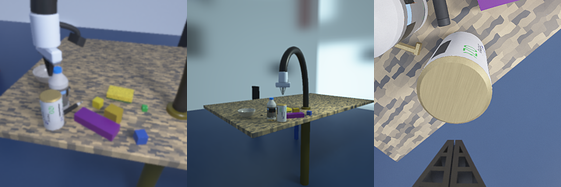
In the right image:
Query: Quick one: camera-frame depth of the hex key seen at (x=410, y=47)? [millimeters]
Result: 259 millimeters
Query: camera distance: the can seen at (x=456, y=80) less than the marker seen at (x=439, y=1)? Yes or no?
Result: yes
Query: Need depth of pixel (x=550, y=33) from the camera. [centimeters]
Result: 24.9 centimeters
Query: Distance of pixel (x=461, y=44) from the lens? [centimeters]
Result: 18.4 centimeters
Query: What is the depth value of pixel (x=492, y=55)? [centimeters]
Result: 26.9 centimeters
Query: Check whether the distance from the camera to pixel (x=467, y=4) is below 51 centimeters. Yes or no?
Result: yes
